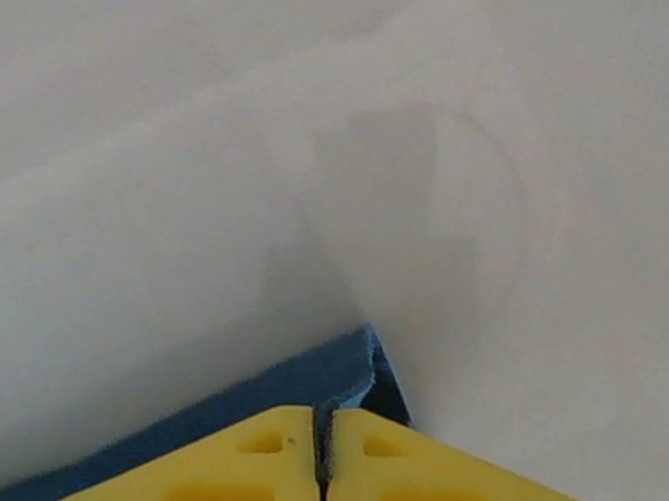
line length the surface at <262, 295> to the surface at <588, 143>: 8.4 centimeters
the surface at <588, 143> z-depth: 16.0 centimeters
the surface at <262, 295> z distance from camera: 16.9 centimeters
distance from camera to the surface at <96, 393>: 17.4 centimeters
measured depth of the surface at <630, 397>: 16.7 centimeters
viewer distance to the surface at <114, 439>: 17.5 centimeters
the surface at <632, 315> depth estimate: 16.5 centimeters
